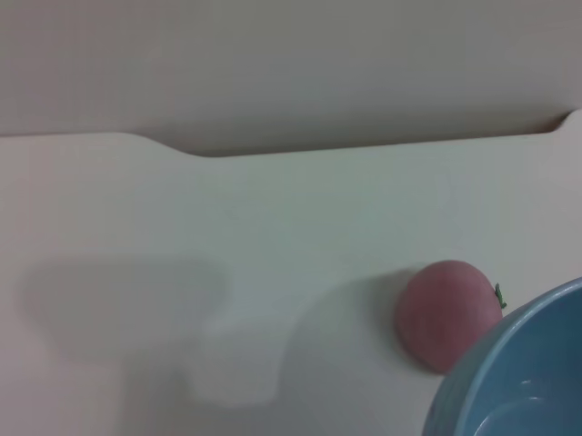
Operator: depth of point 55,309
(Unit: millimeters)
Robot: 286 mm
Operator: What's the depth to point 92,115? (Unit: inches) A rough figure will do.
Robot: 13 in
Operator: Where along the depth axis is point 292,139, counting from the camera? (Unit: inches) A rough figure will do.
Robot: 16 in
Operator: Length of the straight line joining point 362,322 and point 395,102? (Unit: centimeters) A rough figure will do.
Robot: 17 cm
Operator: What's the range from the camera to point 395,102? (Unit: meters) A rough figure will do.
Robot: 0.41 m
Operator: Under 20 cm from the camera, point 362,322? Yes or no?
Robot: No
